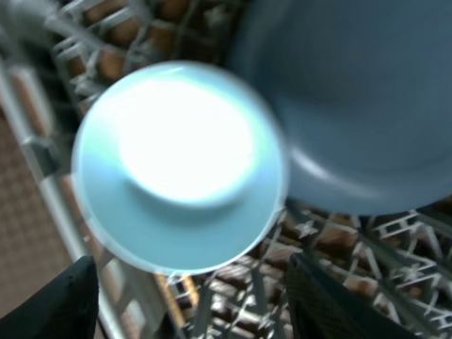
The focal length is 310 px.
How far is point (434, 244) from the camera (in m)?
0.268
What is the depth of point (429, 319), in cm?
28.0
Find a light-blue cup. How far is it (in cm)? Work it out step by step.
Pixel: (180, 164)
Edge pixels: (144, 69), (216, 267)
Size in pixels = sqrt((216 - 144)^2 + (267 - 69)^2) = 211 px
True size ≈ 12.5 cm
Depth = focal length * true size / size in pixels = 310 * 12.5 / 211 = 18.4 cm
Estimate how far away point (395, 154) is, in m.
0.184
